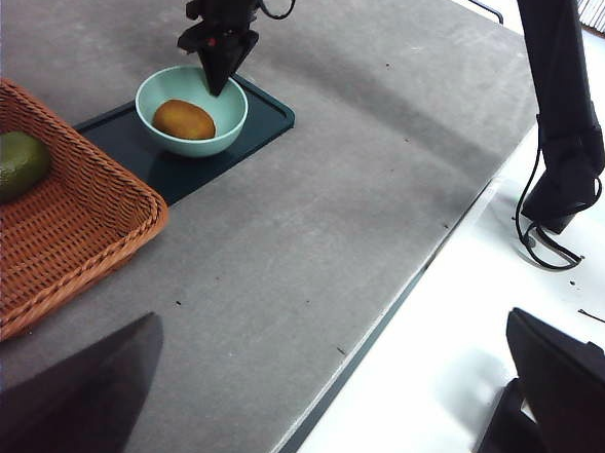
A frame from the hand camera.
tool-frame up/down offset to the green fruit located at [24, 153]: down by 3.4 cm
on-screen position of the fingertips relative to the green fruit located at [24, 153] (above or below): below
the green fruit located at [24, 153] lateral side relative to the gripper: left
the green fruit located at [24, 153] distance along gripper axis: 33.2 cm
